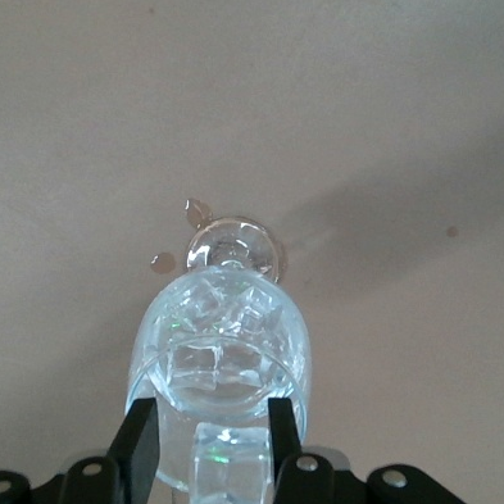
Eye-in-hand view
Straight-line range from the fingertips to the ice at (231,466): 1.6cm.
